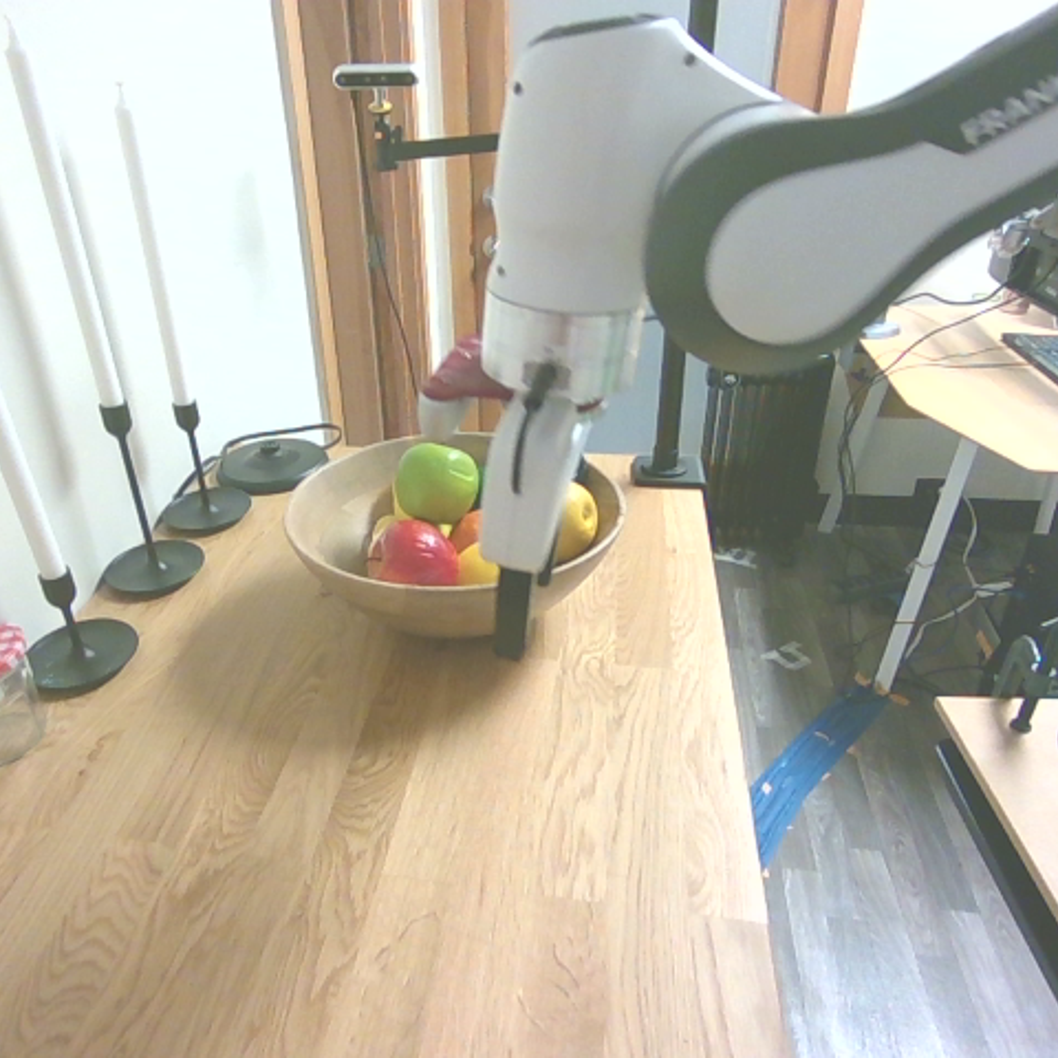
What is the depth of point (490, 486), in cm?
44.8
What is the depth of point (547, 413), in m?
0.46
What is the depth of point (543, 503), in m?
0.44
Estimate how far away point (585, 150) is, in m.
0.41
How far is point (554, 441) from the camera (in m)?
0.44
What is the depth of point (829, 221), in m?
0.33
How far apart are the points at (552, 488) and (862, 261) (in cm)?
16.9
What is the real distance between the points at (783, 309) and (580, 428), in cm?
19.6
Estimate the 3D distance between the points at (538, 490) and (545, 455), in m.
0.02
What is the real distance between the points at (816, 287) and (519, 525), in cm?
17.8
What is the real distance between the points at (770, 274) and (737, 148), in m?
0.05
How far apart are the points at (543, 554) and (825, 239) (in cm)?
19.8
